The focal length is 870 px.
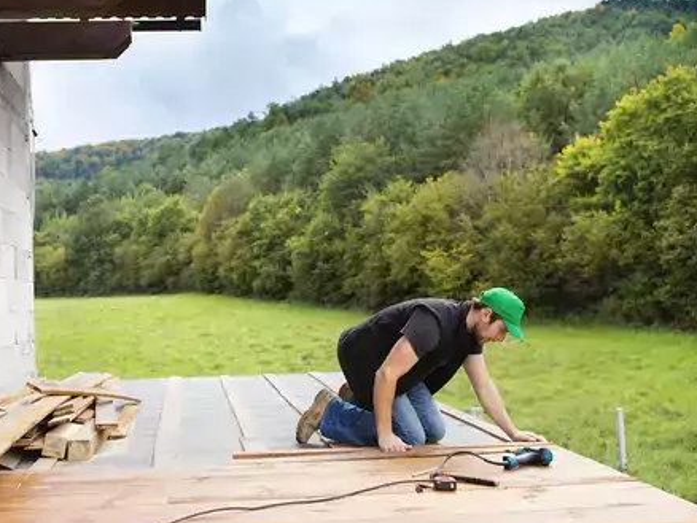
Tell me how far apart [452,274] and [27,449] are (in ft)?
75.0

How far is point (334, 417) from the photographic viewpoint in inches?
171

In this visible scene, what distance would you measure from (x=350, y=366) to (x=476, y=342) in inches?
24.5

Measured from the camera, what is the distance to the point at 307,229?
33309 millimetres

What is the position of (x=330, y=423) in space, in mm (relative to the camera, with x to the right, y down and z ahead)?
(-92, 808, 4362)

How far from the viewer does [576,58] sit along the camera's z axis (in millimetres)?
37187

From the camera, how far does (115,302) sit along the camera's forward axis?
1437 inches

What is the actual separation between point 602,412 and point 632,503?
15831 mm

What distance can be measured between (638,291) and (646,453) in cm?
683

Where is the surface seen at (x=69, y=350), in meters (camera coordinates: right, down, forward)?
(-8.45, 2.69, 26.33)

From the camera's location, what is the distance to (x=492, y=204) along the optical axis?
25.9 metres

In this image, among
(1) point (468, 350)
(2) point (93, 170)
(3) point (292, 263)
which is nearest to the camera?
(1) point (468, 350)

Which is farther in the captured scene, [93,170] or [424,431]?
[93,170]

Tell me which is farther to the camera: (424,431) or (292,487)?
(424,431)

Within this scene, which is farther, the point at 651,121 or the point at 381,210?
the point at 381,210

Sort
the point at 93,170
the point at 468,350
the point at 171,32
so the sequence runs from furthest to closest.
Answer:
the point at 93,170 > the point at 171,32 > the point at 468,350

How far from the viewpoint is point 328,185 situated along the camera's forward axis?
34.0 m

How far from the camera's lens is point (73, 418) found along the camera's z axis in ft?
15.2

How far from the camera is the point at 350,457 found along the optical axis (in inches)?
156

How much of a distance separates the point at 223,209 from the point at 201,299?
4810mm

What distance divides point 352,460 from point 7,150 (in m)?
4.06

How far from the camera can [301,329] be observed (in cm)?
2876

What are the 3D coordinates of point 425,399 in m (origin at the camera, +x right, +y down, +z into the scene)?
(0.38, 0.69, 4.34)
